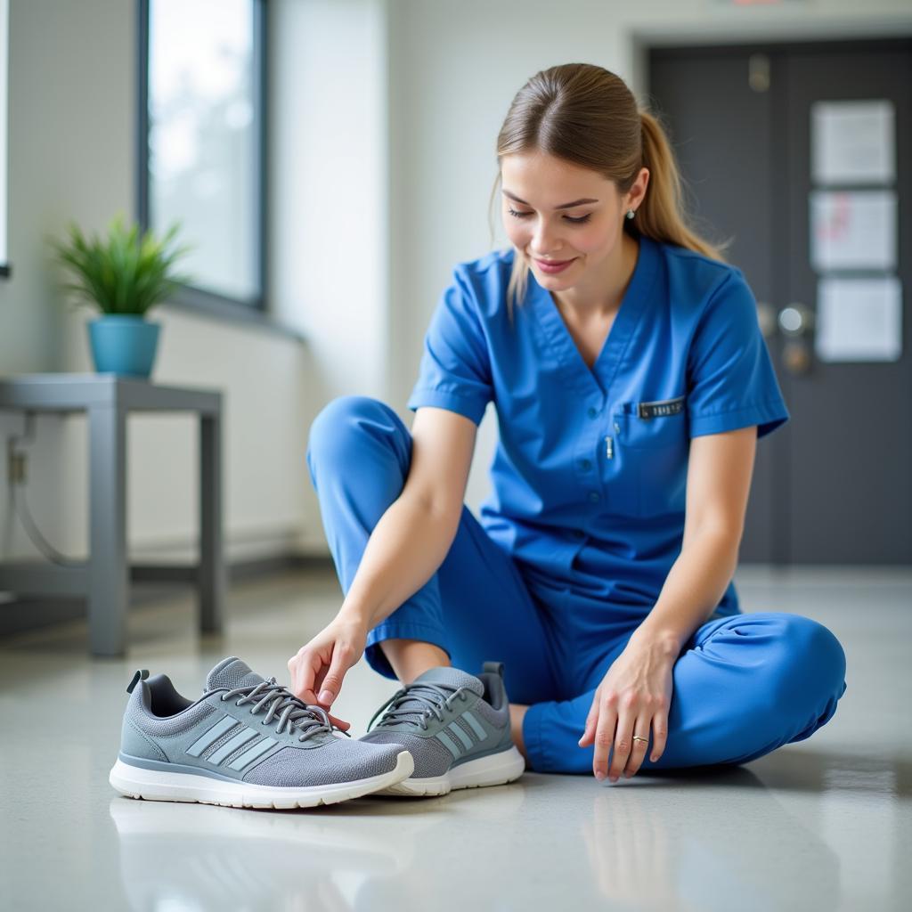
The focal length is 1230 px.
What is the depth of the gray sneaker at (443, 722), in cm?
125.6
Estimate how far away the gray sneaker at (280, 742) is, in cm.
120.6
